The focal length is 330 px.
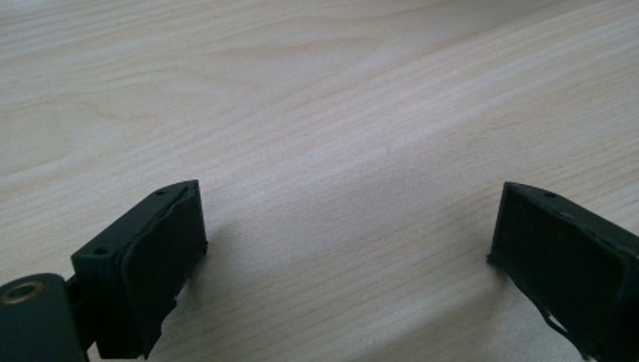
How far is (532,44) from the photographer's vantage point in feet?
0.462

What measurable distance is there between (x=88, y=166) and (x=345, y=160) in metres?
0.091

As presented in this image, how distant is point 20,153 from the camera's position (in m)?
0.117

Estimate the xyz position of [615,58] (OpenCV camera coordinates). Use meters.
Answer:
(0.125, -0.052, 0.137)

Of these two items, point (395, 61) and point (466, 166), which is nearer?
point (466, 166)

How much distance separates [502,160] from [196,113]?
0.375ft

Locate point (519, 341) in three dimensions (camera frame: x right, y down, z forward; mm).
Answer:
(56, 45, 90)

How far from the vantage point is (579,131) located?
0.399ft

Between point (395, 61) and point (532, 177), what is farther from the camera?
point (395, 61)

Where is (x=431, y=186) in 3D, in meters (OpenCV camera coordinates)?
(0.038, 0.002, 0.112)

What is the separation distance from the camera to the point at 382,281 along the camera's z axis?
0.099 metres

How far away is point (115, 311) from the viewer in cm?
6.1

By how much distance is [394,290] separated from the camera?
0.321 ft

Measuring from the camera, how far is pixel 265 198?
11.0 cm

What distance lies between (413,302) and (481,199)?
4.2 centimetres

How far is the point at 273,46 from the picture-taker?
0.141m

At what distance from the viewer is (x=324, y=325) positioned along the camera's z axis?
9.4 cm

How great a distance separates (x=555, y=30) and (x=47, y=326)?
197 mm

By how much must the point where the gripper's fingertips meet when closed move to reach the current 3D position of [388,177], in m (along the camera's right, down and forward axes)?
(0.014, -0.009, 0.000)

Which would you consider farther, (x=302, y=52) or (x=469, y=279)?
(x=302, y=52)

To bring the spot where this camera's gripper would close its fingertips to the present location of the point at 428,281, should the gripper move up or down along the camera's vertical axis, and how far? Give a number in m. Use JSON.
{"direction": "down", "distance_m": 0.023}

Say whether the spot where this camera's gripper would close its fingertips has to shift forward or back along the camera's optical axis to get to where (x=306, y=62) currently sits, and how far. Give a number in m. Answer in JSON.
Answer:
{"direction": "forward", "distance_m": 0.023}

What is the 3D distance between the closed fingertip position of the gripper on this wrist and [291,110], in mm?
42

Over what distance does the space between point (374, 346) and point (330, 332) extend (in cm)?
1.3

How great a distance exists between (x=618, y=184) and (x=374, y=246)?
0.088 m
